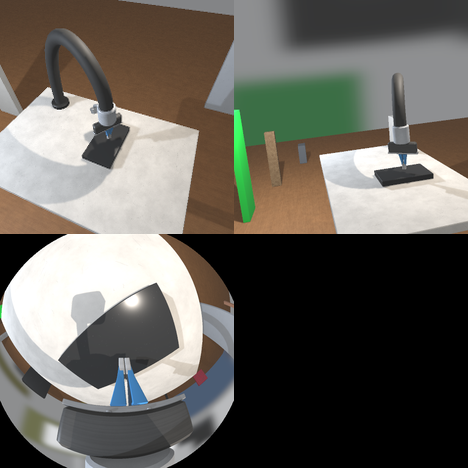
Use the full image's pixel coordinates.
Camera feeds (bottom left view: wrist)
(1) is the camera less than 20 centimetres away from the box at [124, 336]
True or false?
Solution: true
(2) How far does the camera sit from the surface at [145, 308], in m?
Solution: 0.089 metres
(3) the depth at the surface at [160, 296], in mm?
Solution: 78 millimetres
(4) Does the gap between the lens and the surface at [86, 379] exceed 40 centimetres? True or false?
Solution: false
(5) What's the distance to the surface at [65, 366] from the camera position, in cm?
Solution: 14.2 centimetres
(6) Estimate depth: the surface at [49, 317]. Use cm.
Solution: 10.4 centimetres
